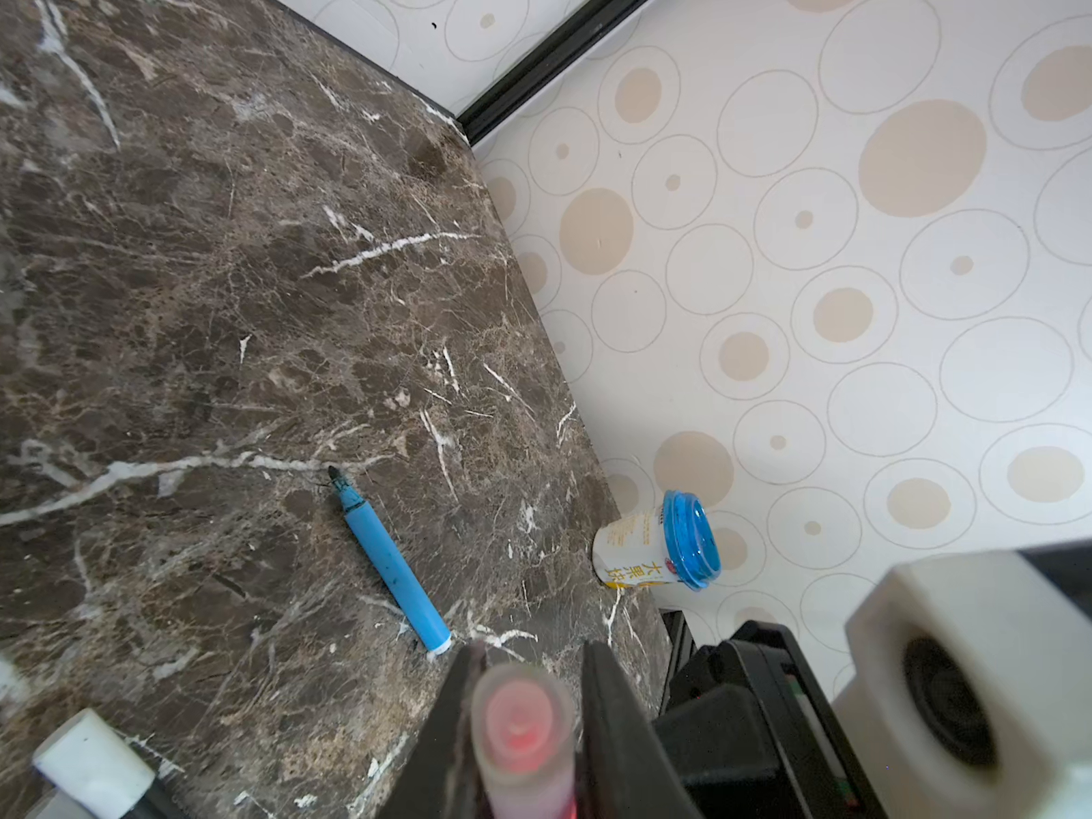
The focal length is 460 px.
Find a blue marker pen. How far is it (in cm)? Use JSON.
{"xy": [389, 561], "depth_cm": 26.2}
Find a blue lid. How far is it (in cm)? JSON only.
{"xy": [690, 542], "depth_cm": 44.3}
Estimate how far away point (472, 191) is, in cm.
55.5
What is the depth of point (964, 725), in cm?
7.1
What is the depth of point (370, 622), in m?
0.252
